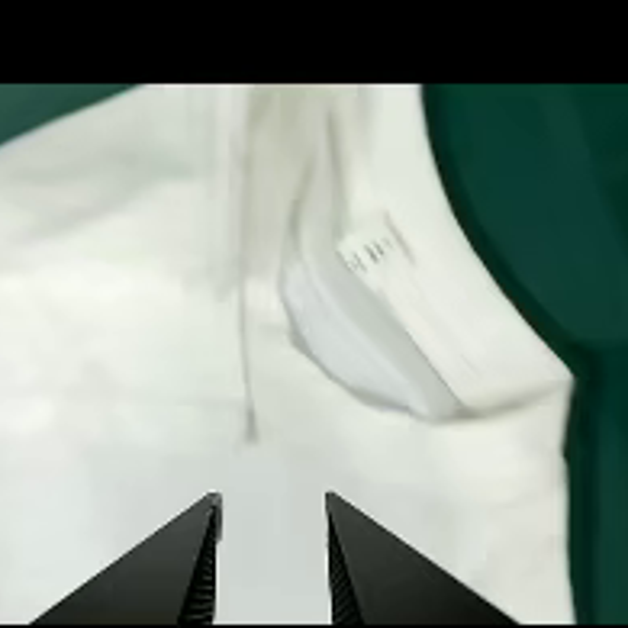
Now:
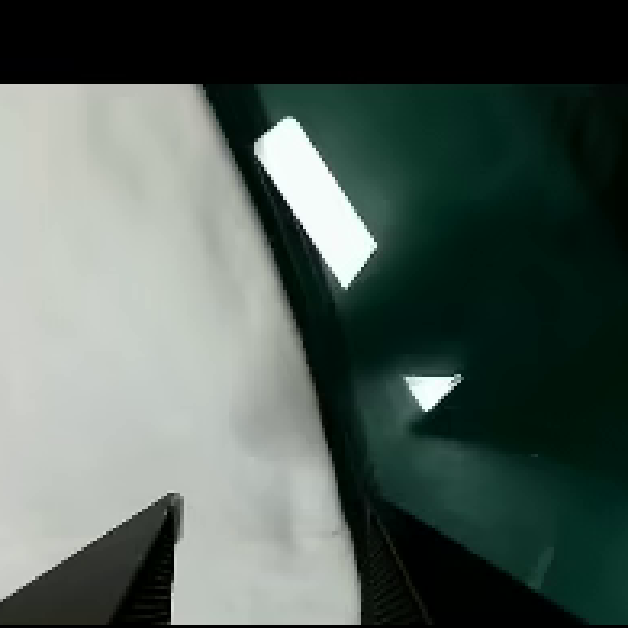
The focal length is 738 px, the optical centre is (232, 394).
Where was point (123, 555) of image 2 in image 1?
on the gripper
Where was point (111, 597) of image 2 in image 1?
on the gripper
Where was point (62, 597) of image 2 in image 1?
on the gripper
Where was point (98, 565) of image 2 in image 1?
on the gripper
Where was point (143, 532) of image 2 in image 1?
on the gripper
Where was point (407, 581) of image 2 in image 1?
on the gripper
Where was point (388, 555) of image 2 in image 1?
on the gripper
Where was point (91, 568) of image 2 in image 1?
on the gripper
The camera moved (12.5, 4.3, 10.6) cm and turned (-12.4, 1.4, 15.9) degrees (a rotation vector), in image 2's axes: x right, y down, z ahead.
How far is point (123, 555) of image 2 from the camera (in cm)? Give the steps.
Same point in image 1: it moves with the camera, so can't triangulate
Estimated depth ≈ 15.6 cm
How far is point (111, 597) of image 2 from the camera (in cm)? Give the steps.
Same point in image 1: it moves with the camera, so can't triangulate
Estimated depth ≈ 14.1 cm
